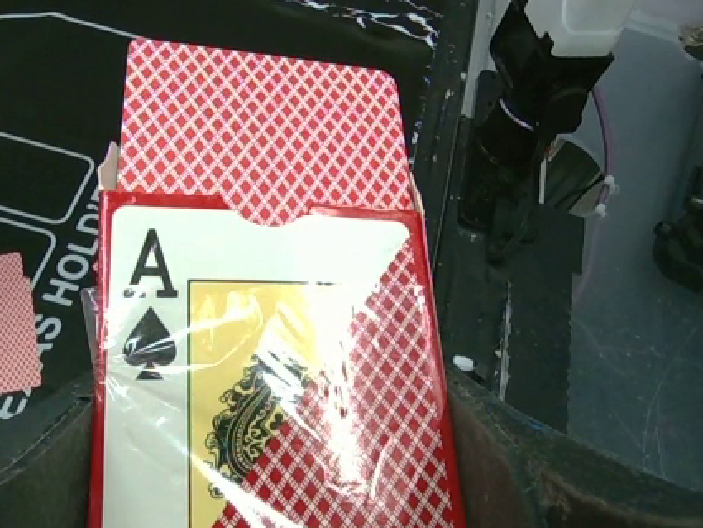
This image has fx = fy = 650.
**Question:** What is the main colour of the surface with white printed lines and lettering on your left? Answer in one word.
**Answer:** Black

**Question:** Quick one: depth of the red-backed card at [262, 123]?
**Answer:** 0.138 m.

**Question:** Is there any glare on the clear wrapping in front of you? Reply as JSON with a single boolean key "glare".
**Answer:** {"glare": true}

**Question:** Give me the depth of the red card box at [270, 454].
**Answer:** 0.108 m.

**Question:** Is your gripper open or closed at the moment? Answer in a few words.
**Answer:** Open, with the jaws apart

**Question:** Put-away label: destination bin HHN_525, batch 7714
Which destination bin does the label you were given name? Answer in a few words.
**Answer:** Bin HHN_525

